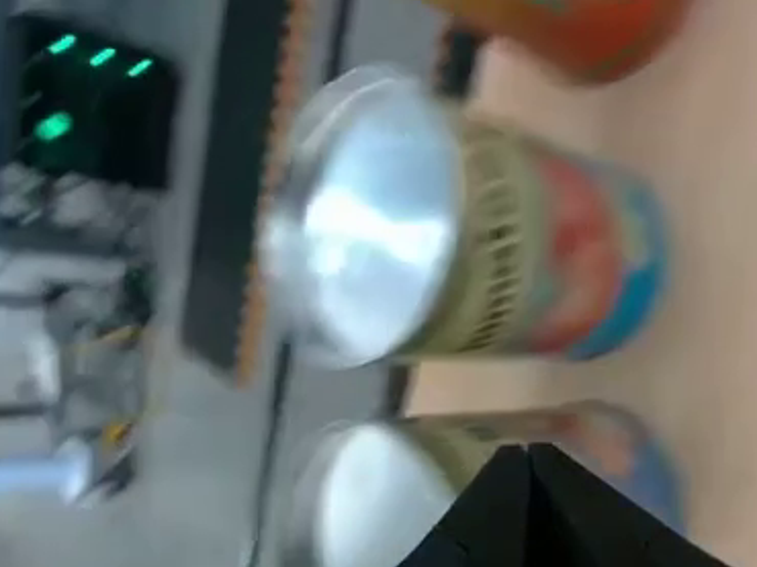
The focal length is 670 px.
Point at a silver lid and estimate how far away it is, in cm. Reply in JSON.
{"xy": [361, 238], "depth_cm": 15.5}
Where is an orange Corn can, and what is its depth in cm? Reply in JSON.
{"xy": [592, 27], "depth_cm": 18.6}
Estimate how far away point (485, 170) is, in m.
0.141
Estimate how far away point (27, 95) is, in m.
2.050
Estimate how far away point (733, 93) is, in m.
0.196
